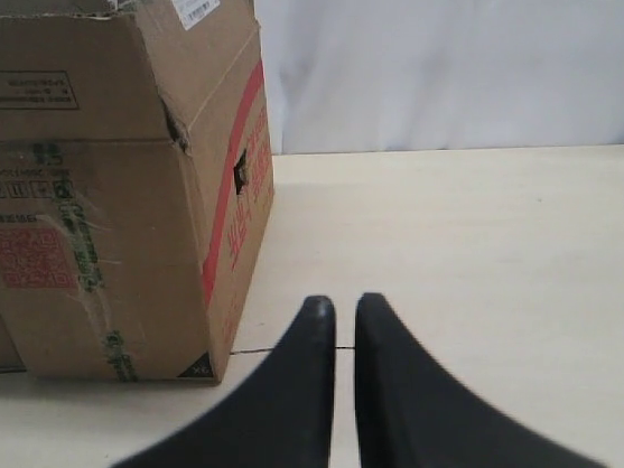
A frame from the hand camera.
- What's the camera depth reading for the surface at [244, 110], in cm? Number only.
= 42.7
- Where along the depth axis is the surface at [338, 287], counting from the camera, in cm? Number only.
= 45.9
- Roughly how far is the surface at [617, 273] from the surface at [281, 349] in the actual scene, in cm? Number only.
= 44.3
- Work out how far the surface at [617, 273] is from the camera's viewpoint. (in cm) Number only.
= 45.3
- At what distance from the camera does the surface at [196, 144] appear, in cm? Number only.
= 30.2
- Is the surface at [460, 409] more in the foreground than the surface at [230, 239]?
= yes
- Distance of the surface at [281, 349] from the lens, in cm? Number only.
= 9.1
